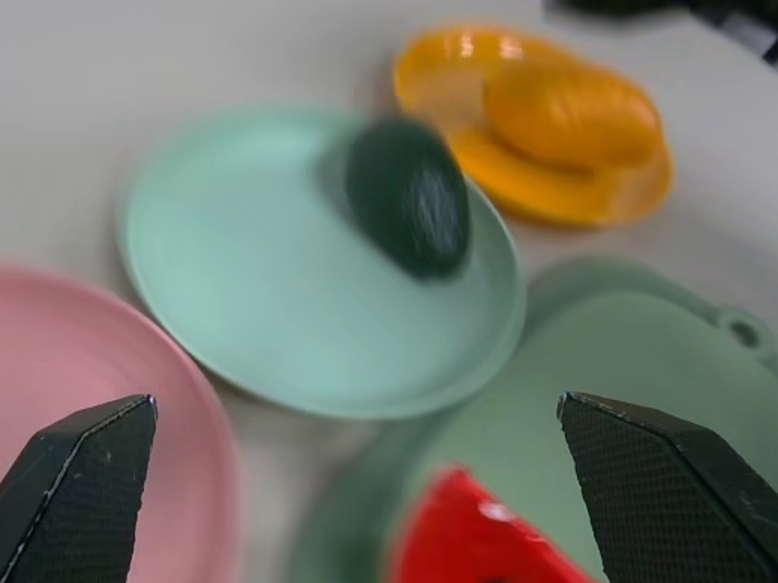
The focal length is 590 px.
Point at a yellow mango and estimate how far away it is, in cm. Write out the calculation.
Location: (577, 116)
Edge pixels: (487, 116), (658, 116)
Span in the image = 658 - 487 = 171 px
Real span ≈ 9.8 cm
Distance = focal length × real span / span in the image = 590 × 9.8 / 171 = 33.8 cm
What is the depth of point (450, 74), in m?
0.394
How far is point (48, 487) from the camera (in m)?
0.066
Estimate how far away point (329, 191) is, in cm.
30.9
